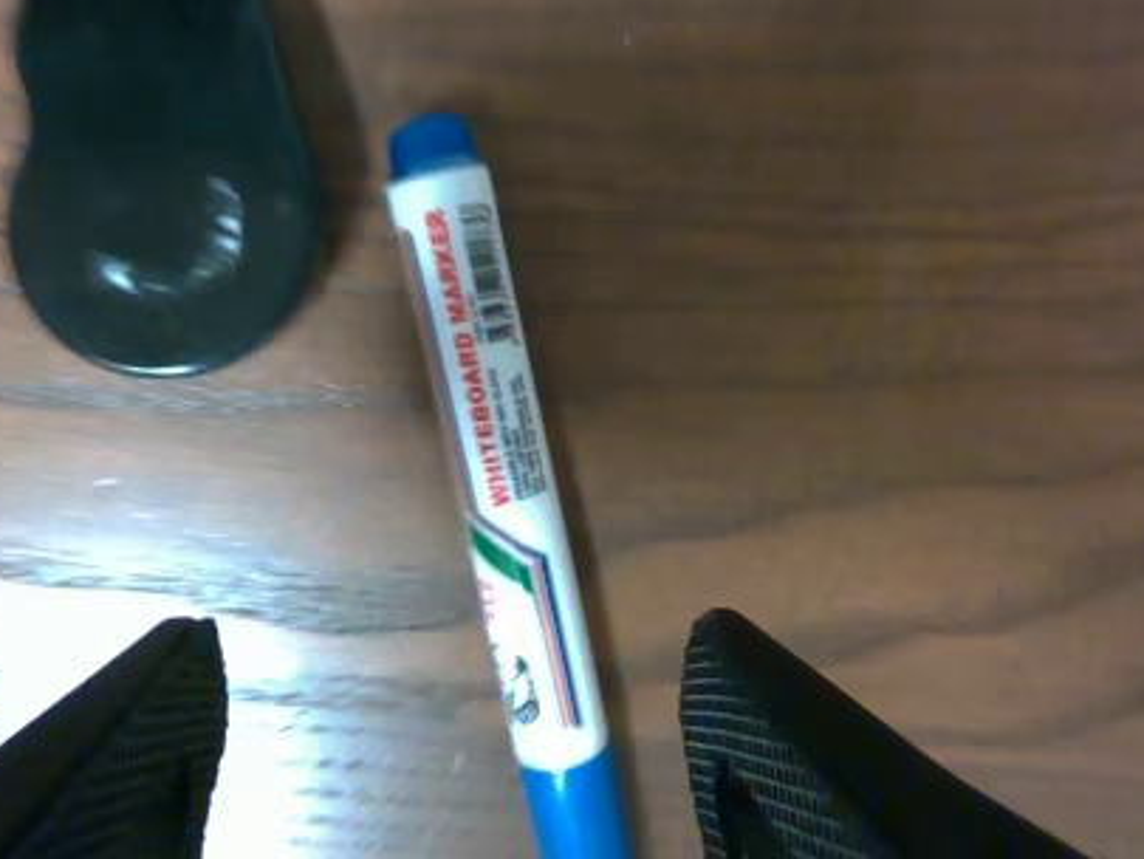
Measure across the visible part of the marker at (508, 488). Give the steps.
True size ≈ 1.5 cm
Edges: (462, 499), (555, 479)
Size in the image = √((555 − 462)² + (499 − 479)²) = 95 px
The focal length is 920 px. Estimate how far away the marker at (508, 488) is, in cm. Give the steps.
Depth = focal length × true size / size in the image = 920 × 1.5 / 95 = 14.5 cm
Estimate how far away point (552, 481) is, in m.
0.141
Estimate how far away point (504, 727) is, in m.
0.155
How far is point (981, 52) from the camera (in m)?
0.149
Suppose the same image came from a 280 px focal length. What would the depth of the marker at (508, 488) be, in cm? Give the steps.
Depth = focal length × true size / size in the image = 280 × 1.5 / 95 = 4.4 cm
